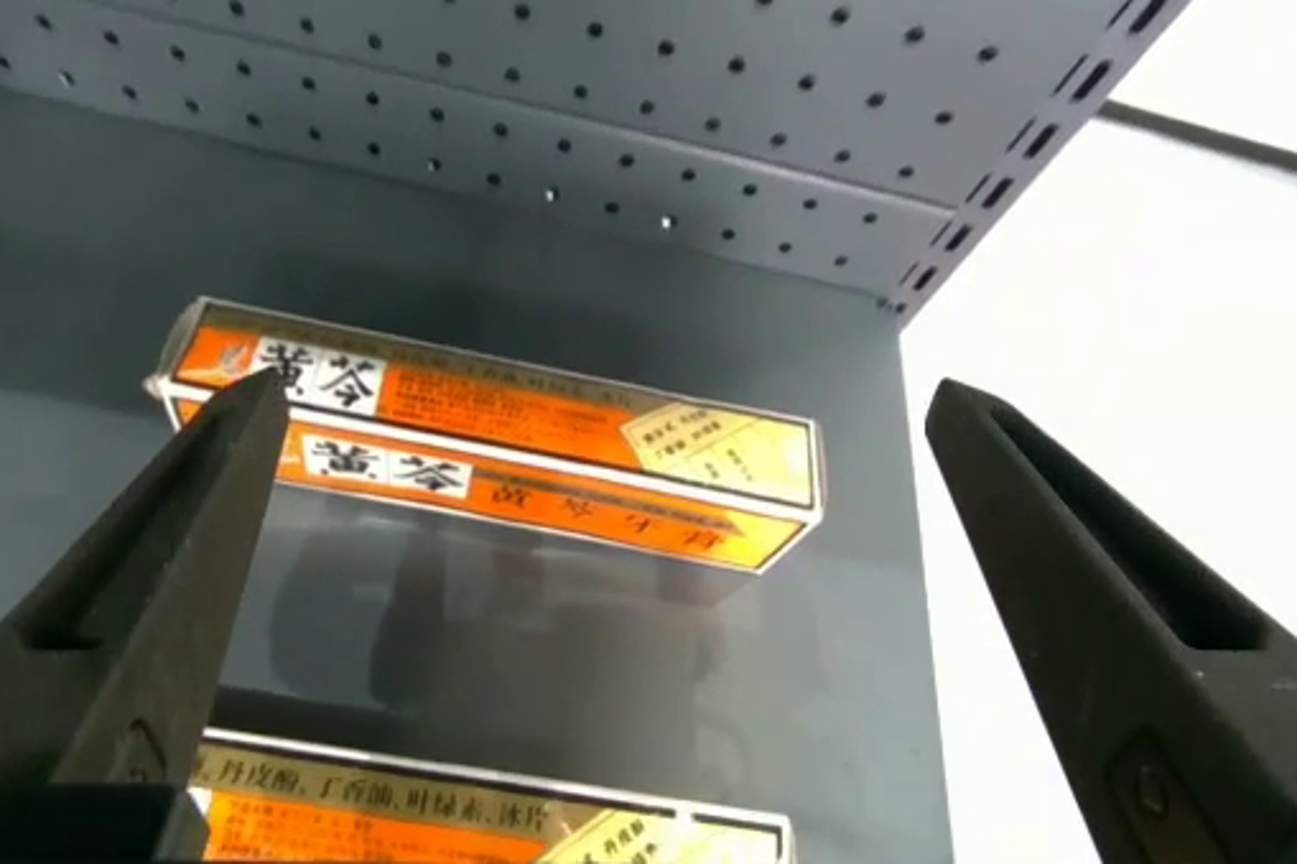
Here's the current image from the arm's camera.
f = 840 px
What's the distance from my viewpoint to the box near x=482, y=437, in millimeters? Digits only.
237
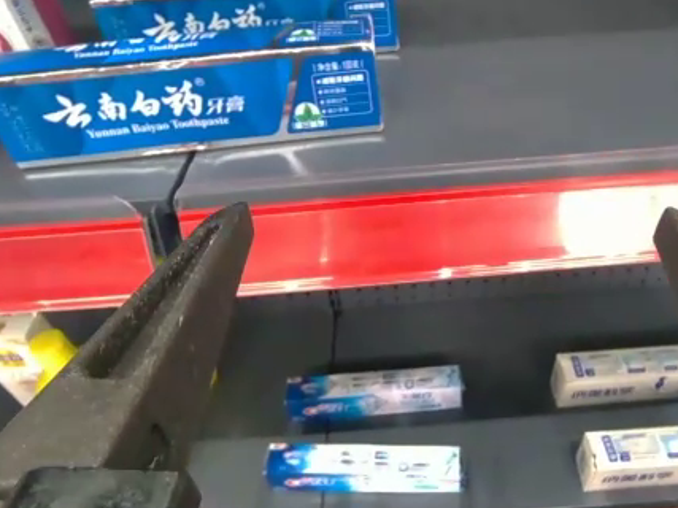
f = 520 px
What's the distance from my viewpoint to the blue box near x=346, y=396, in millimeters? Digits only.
611
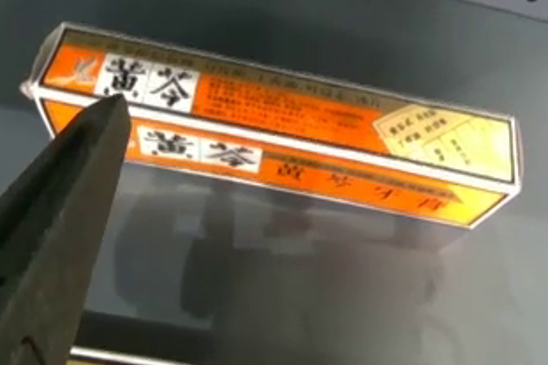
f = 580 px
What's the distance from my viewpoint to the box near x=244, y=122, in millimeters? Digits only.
221
